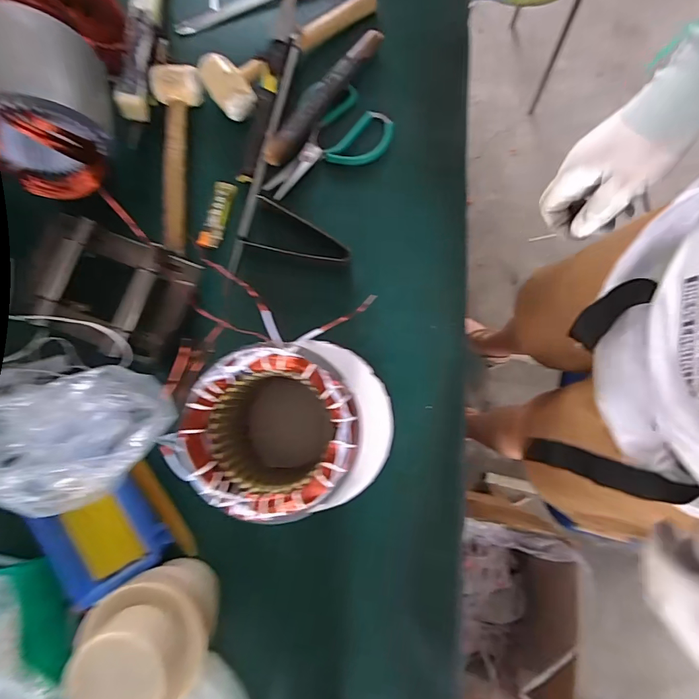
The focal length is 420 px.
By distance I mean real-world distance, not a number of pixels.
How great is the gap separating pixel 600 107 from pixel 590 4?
40.9 cm

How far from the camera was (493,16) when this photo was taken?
1.553 metres

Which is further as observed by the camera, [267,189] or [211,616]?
[267,189]

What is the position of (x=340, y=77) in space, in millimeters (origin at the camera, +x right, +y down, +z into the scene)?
(-12, -361, 558)

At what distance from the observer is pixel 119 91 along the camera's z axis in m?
0.510

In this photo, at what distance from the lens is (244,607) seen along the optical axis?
0.577 meters

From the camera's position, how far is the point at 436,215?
0.557 metres

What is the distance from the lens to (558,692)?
74.6cm

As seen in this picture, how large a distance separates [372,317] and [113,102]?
41.1cm

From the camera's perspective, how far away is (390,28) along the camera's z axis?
1.930 ft

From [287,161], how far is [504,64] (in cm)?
151.4

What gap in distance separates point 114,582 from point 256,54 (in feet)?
2.179

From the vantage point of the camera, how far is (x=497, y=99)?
1.582 m

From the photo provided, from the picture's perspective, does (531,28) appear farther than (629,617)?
Yes

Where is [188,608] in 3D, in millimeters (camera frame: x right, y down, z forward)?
(-152, 245, 397)

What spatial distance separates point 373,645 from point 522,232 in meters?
1.257

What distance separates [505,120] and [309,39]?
1214 mm

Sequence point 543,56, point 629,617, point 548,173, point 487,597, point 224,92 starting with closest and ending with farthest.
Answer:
1. point 224,92
2. point 487,597
3. point 629,617
4. point 548,173
5. point 543,56

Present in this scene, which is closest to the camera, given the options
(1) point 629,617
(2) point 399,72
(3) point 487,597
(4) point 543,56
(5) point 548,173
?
(2) point 399,72

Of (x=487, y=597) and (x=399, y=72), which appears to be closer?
(x=399, y=72)

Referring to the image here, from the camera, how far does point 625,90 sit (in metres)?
1.472

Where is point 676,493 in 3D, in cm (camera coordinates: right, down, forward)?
(26.0, 11.5, 33.4)

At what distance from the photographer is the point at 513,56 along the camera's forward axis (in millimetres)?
1618
